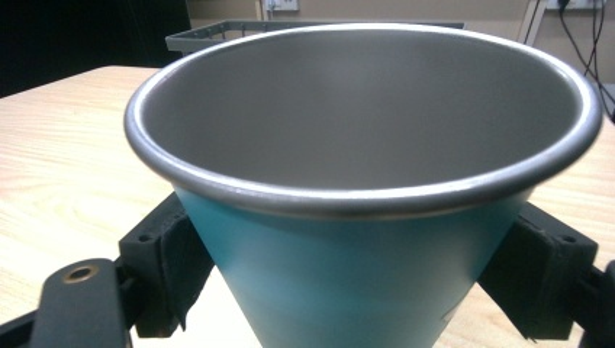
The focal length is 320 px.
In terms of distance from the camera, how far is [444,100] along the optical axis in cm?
8.8

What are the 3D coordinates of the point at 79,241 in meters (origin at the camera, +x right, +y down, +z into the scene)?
(-0.158, 0.047, 0.217)

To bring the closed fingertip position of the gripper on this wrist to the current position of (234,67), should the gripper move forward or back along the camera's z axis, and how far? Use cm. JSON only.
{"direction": "back", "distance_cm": 2.4}

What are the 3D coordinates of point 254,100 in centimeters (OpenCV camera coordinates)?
(-1.6, -2.2, 9.4)

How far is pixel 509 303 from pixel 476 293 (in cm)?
10.6

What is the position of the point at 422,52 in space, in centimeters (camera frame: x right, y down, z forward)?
(3.3, -3.4, 8.9)

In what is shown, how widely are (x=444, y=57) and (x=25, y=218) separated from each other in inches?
12.07

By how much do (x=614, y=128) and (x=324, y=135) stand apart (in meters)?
0.359

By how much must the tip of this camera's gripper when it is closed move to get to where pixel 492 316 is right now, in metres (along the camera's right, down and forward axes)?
(0.083, 0.064, 0.042)

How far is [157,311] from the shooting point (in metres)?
0.067

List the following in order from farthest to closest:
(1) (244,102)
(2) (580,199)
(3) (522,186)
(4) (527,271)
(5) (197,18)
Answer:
(5) (197,18) → (2) (580,199) → (1) (244,102) → (4) (527,271) → (3) (522,186)

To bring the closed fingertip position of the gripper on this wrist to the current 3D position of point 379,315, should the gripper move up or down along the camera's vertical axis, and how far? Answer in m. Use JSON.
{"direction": "down", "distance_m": 0.018}

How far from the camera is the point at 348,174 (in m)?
0.114

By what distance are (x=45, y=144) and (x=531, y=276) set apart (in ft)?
1.455

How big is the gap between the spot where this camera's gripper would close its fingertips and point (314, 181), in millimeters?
7

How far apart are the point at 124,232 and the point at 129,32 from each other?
4.728ft

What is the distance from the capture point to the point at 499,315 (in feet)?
0.509

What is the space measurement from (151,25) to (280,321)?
1.572 meters

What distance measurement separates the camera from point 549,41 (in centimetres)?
126.5

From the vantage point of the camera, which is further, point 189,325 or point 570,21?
point 570,21

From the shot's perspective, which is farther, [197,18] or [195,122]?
[197,18]

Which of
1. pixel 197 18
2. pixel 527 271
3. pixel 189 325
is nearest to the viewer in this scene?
pixel 527 271

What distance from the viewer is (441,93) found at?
3.50 inches

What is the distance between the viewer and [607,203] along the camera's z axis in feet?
0.717

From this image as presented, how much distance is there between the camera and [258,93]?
3.73 inches

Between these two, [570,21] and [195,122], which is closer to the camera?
[195,122]

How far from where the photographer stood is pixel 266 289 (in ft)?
0.184
